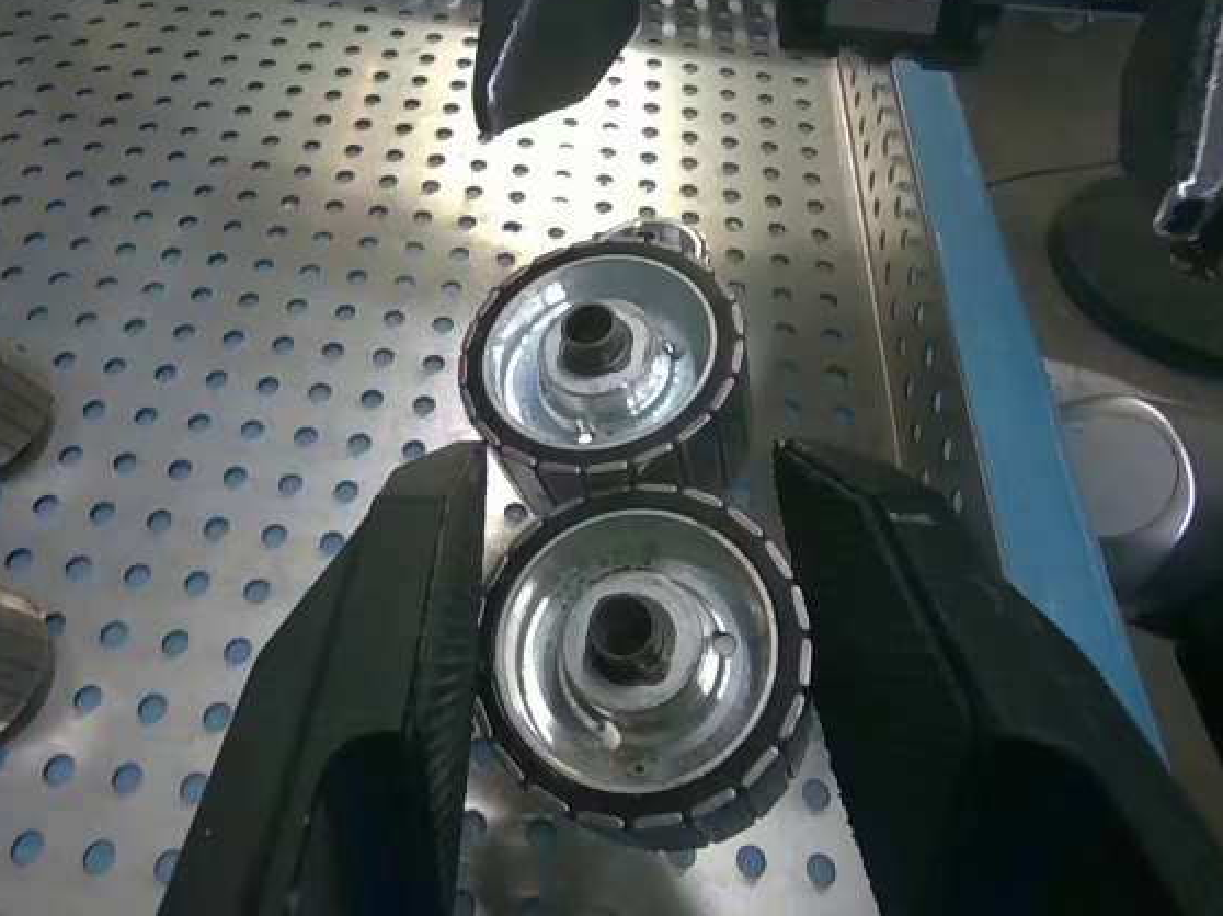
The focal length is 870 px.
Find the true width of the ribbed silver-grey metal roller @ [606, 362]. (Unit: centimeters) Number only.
4.0

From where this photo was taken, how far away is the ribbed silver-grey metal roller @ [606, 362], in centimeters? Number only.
11.7

